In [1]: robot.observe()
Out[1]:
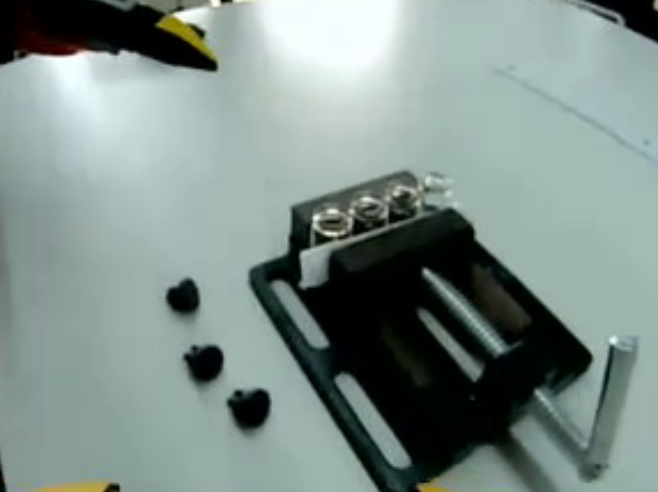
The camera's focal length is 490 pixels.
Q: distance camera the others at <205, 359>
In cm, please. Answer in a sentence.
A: The others at <205, 359> lie at roughly 22 cm from the camera.
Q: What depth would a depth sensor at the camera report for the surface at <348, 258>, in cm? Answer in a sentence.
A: The scene depth at the surface at <348, 258> is 23 cm.
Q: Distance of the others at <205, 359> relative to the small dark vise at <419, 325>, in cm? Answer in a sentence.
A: The real-world distance between the small dark vise at <419, 325> and the others at <205, 359> is approximately 11 cm.
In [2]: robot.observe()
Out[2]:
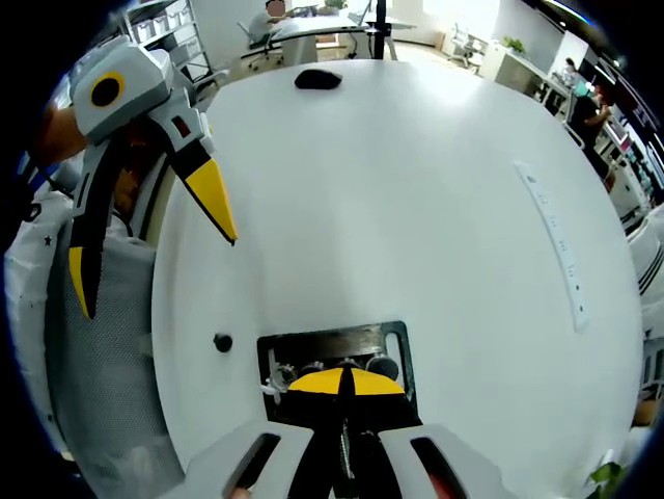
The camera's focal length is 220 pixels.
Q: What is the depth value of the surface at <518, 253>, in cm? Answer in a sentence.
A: The range from the camera to the surface at <518, 253> is 22 cm.
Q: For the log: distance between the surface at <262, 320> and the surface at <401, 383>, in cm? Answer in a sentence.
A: The Euclidean distance from the surface at <262, 320> to the surface at <401, 383> measures 14 cm.
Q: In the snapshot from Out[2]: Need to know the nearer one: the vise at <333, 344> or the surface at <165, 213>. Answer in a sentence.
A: Measured from the camera, the closer of the vise at <333, 344> and the surface at <165, 213> is the vise at <333, 344>.
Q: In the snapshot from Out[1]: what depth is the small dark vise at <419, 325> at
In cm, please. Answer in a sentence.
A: The small dark vise at <419, 325> sits 24 cm from the camera.
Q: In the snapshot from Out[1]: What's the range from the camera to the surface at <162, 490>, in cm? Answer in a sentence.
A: The range from the camera to the surface at <162, 490> is 18 cm.
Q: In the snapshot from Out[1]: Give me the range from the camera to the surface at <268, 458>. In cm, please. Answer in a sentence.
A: Looking through the camera, the surface at <268, 458> is about 20 cm away.
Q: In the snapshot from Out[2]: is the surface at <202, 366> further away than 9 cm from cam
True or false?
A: true
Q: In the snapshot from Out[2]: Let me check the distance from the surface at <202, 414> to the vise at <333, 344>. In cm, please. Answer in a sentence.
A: The straight-line distance between the surface at <202, 414> and the vise at <333, 344> is 18 cm.
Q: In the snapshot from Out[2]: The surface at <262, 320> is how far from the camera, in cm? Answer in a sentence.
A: The depth of the surface at <262, 320> is 20 cm.
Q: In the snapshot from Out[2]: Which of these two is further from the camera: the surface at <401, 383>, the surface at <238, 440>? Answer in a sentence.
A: Comparing how far the surface at <401, 383> and the surface at <238, 440> are from the camera, the farther is the surface at <401, 383>.
